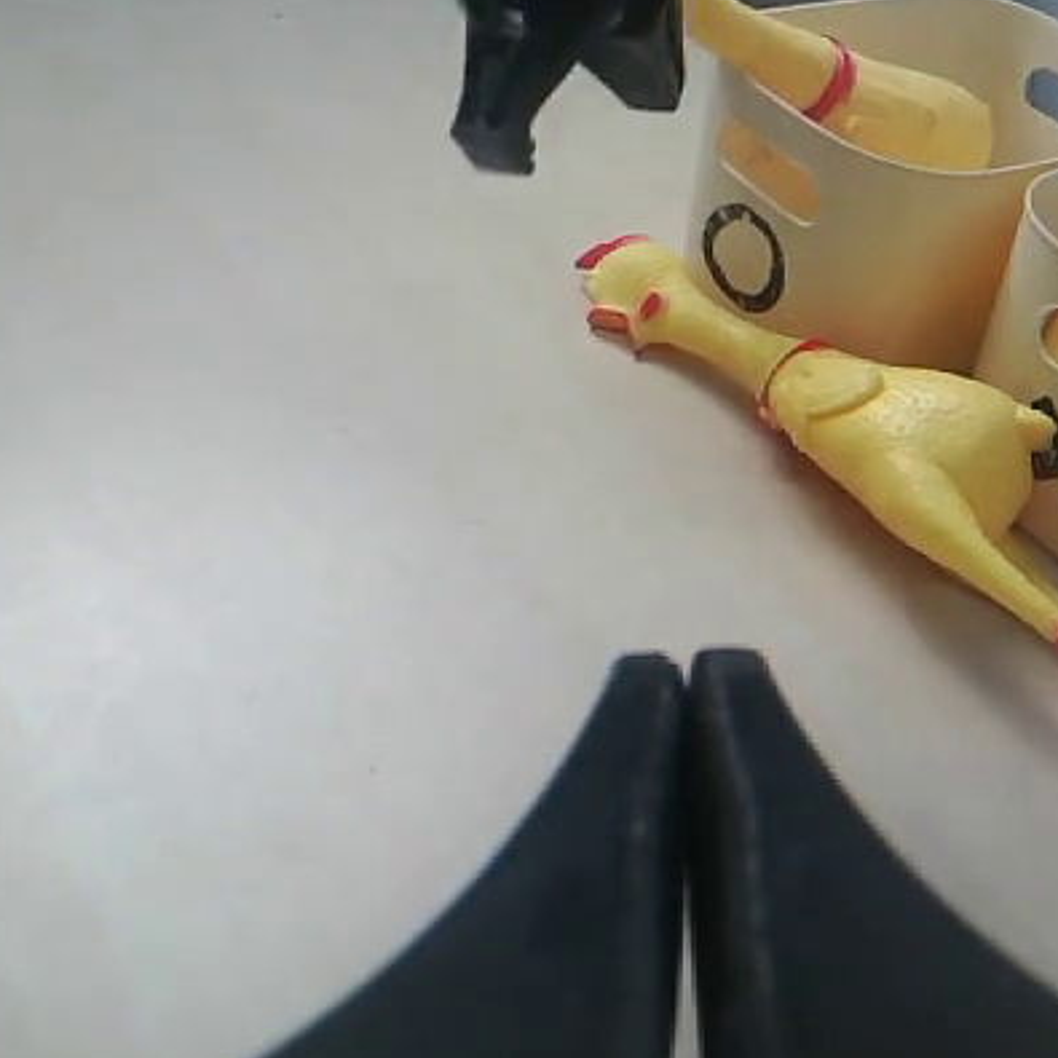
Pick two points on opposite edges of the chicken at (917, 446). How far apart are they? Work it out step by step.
Physical span ≈ 7.2 cm
Opposite edges: (871, 511), (966, 378)
Span in the image = √((966 - 871)² + (511 - 378)²) = 163 px
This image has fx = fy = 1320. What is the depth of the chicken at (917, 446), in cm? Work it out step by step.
Distance from the camera = focal length × physical span / span in the image = 1320 × 7.2 / 163 = 58.3 cm
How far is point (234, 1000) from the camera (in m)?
0.389
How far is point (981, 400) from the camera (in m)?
0.559
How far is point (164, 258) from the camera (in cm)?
67.7
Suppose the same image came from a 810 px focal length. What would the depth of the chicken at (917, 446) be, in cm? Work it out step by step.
Distance from the camera = focal length × physical span / span in the image = 810 × 7.2 / 163 = 35.8 cm
